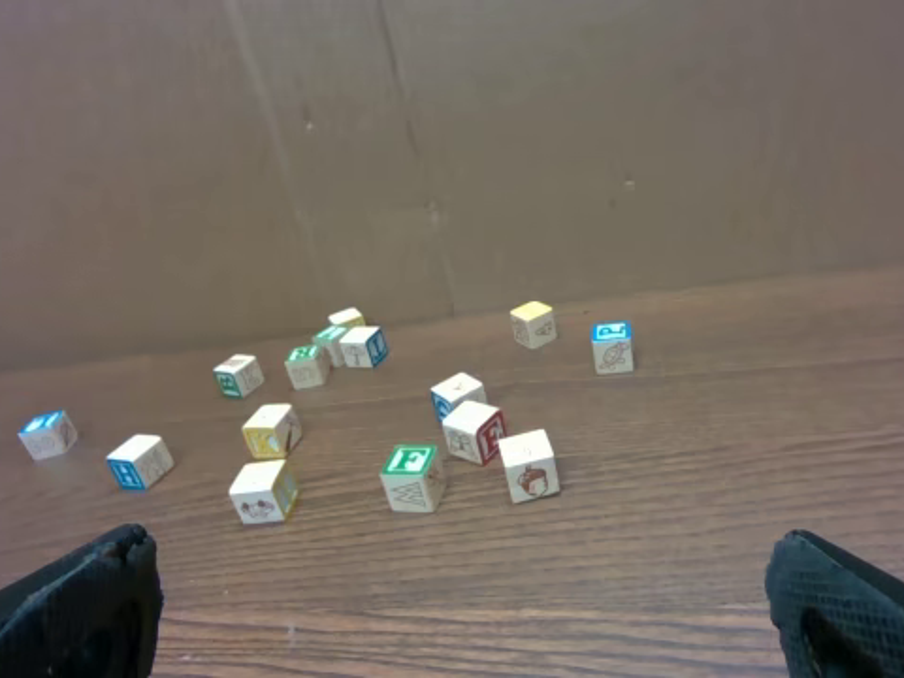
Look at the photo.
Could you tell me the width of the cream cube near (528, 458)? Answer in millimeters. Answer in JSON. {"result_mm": 30}
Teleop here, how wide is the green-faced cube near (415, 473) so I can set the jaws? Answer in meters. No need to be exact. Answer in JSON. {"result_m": 0.04}
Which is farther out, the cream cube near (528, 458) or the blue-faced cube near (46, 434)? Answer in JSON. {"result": "blue-faced cube"}
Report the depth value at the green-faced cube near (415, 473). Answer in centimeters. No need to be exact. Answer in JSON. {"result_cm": 38}
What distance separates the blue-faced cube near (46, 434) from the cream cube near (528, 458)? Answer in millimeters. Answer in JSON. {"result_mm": 459}
